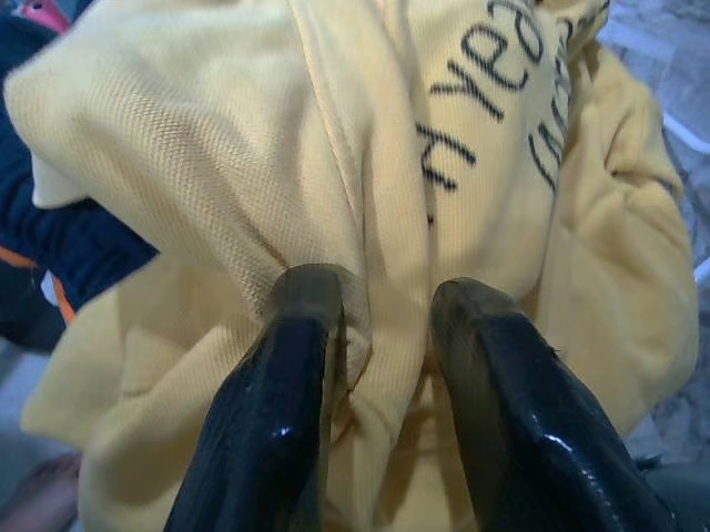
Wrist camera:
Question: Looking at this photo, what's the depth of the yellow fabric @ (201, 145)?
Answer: 9.4 centimetres

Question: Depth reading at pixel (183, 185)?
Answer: 9.1 centimetres

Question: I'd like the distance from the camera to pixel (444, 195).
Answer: 12.3 centimetres

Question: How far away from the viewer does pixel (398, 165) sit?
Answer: 11.4 centimetres

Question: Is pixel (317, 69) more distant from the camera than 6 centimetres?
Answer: yes

